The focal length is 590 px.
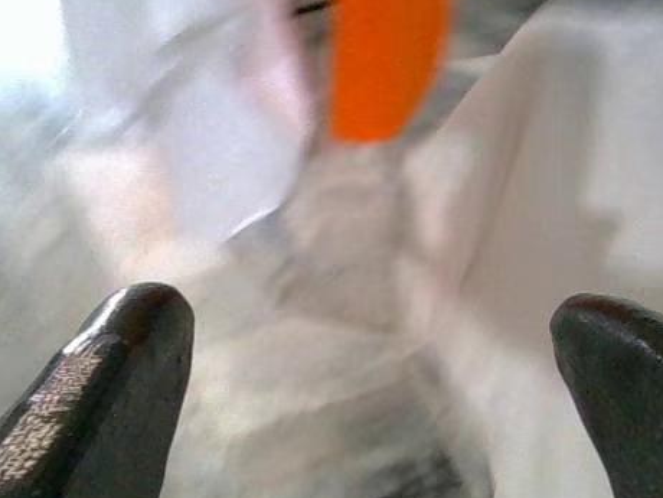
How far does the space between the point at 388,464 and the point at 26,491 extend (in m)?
0.782

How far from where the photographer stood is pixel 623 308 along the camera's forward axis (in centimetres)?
8.9

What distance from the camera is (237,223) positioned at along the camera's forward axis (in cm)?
96.3

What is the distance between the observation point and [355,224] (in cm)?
97.8

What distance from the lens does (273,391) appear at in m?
0.843

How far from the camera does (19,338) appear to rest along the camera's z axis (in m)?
0.915

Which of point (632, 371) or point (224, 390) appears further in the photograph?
point (224, 390)

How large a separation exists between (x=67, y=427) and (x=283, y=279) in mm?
876

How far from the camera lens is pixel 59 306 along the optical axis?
36.94 inches

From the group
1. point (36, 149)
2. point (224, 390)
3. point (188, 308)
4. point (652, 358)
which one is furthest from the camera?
point (36, 149)

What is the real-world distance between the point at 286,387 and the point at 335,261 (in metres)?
0.218

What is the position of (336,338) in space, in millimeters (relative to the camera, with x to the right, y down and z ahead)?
(8, 135, 877)

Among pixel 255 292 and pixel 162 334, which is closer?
pixel 162 334

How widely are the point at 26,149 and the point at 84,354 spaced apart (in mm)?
1228

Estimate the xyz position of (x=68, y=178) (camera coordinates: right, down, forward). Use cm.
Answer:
(-48.0, -12.8, 109.4)

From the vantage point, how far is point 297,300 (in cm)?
91.4

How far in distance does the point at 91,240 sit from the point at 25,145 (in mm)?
301

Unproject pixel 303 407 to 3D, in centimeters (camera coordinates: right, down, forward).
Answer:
(-4.0, 22.7, 82.9)

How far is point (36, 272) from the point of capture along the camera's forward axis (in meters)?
0.980

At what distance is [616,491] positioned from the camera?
8.5 cm

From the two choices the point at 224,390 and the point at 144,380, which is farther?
the point at 224,390

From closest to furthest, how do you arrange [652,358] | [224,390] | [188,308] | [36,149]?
1. [652,358]
2. [188,308]
3. [224,390]
4. [36,149]

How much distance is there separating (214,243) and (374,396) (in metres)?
0.370
